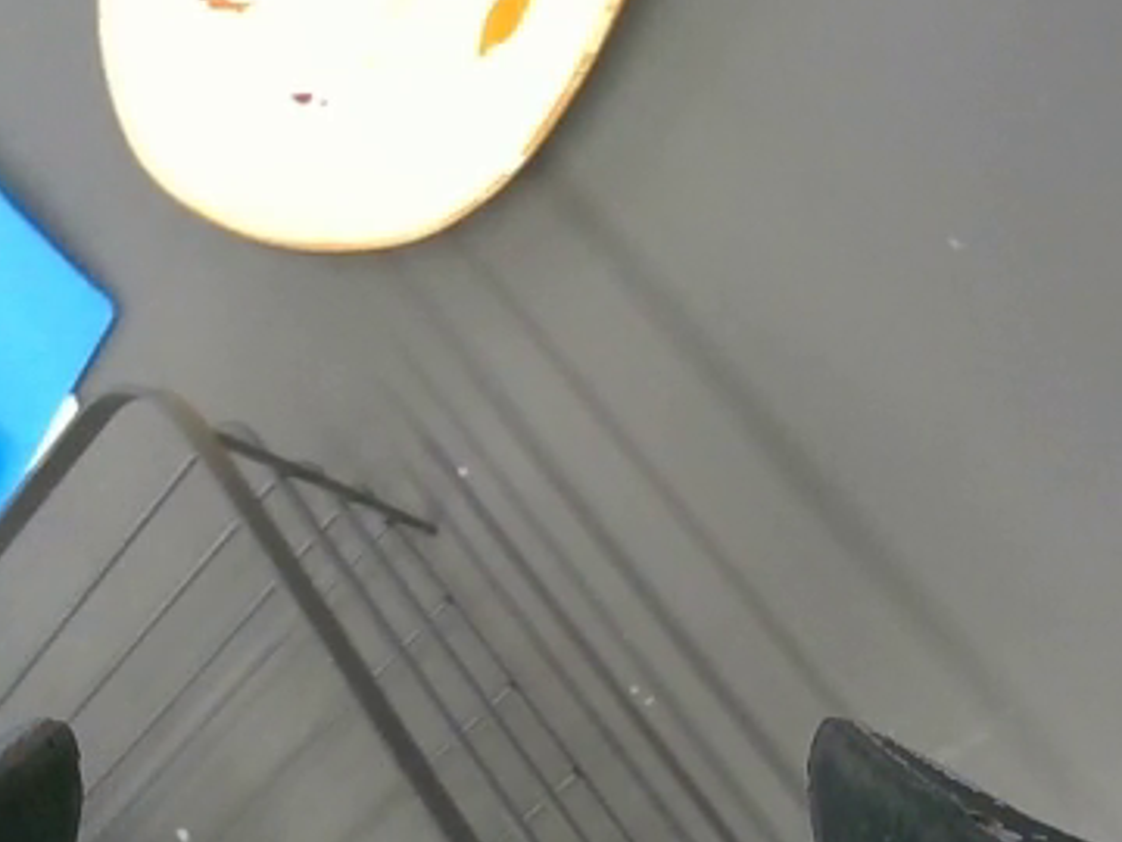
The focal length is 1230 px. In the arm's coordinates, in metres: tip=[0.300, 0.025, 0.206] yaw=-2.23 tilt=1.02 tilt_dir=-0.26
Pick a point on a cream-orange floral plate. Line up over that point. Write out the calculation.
Cream-orange floral plate: at (359, 7)
Going straight down, the gripper lands at: (853, 678)
Offset right in the picture ≈ -0.143 m
Offset up in the picture ≈ 0.203 m
Picture right, in the arm's axes = (cos(yaw), sin(yaw)) = (cos(-2.23), sin(-2.23)) = (-0.612, -0.790)
Picture up, in the arm's axes = (-sin(yaw), cos(yaw)) = (0.790, -0.612)
Move = offset right * picture right + offset up * picture up = -0.143 * (-0.612, -0.790) + 0.203 * (0.790, -0.612) = (0.248, -0.011) m
New position = tip + move = (0.300, 0.025) + (0.248, -0.011) = (0.548, 0.014) m
Distance to move = sqrt(0.248^2 + (-0.011)^2) = 0.248 m
Lined up before the move (within 0.02 m)? 0.248 >= 0.02, so no
